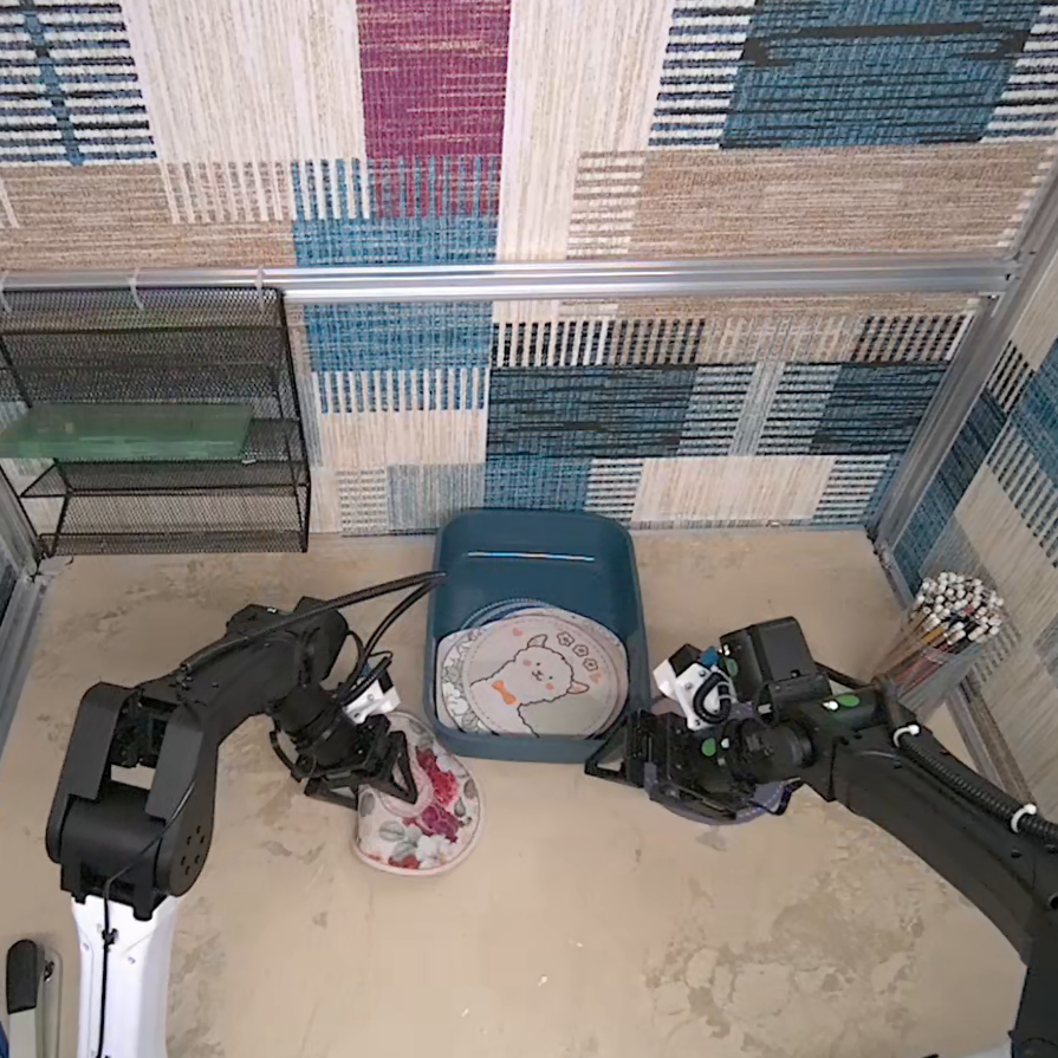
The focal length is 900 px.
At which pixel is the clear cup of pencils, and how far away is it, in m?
(954, 614), 0.899 m
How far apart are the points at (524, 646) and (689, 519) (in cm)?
36.9
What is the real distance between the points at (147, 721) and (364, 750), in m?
0.301
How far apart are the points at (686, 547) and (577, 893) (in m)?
0.530
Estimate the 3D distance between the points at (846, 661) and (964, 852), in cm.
60.1
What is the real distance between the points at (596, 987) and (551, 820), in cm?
17.6
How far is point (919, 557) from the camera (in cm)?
120.5
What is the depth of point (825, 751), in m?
0.624
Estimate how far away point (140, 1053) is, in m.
0.629
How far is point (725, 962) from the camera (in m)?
0.871
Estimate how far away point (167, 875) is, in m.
0.570
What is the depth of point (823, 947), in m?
0.880
